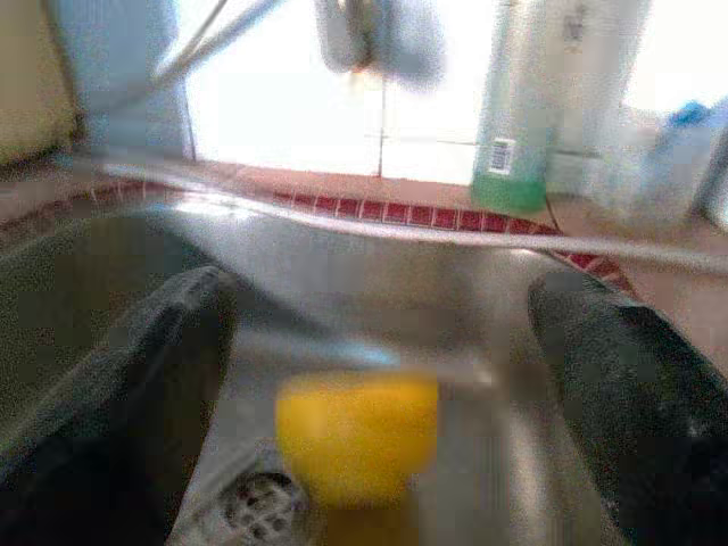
depth to the point at (187,22) (m): 0.39
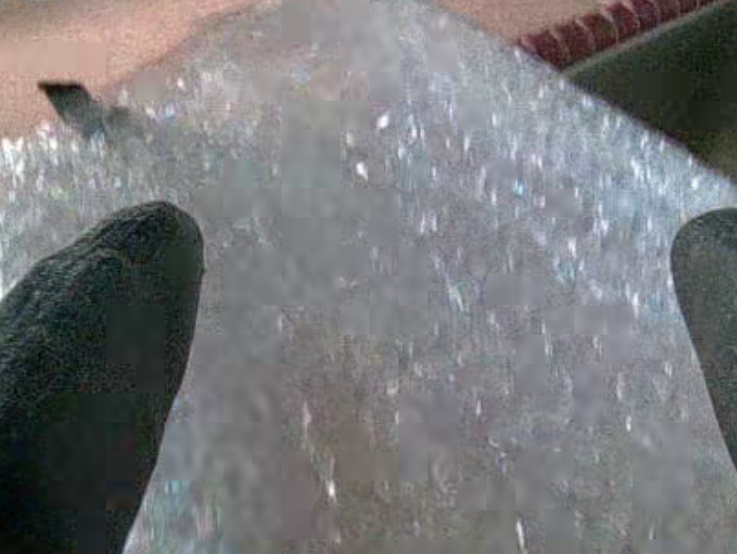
depth to the point at (202,145) (m): 0.21
